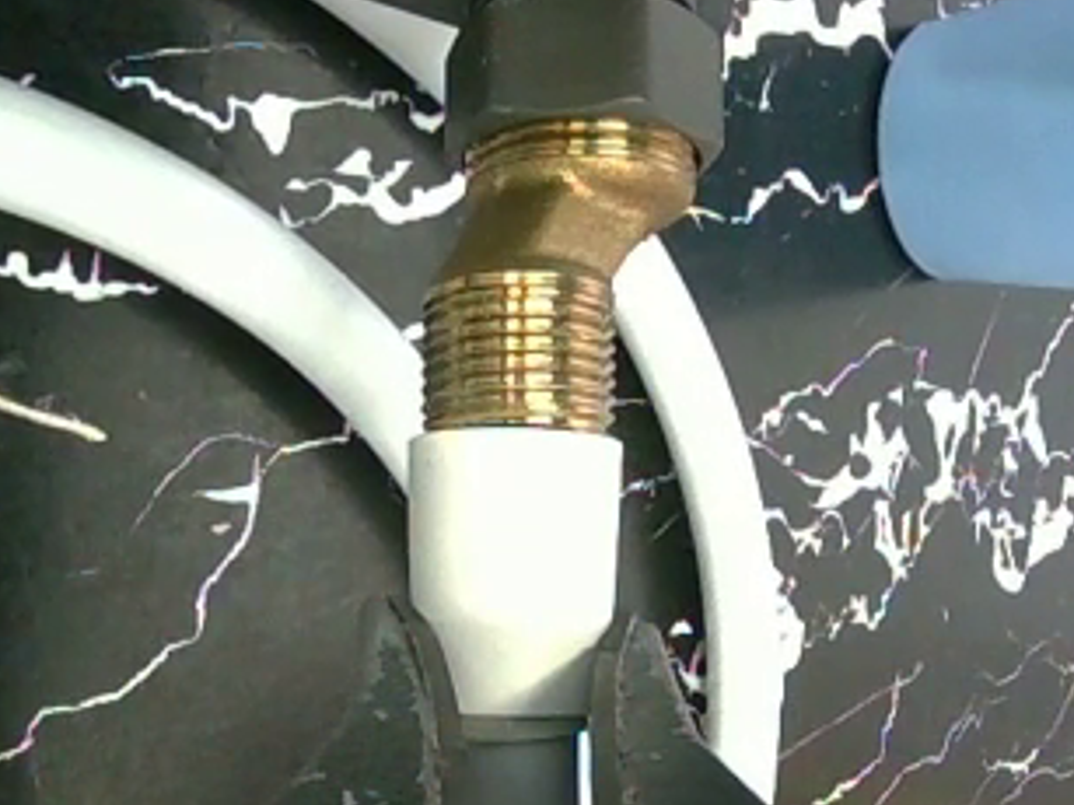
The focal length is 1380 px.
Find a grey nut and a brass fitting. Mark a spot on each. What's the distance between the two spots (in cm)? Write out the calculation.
Grey nut: pixel (568, 47), depth ≈ 13.6 cm
Brass fitting: pixel (561, 197), depth ≈ 13.5 cm
Offset in the image plane ≈ 1.5 cm
Depth offset = 13.6 − 13.5 = 0.1 cm
Total distance = √(offset in the image plane² + depth offset²) = √(1.5² + 0.1²) = 1.5 cm
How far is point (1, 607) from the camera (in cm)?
16.4
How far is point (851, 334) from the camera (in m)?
0.304
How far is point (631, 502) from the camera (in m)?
0.250
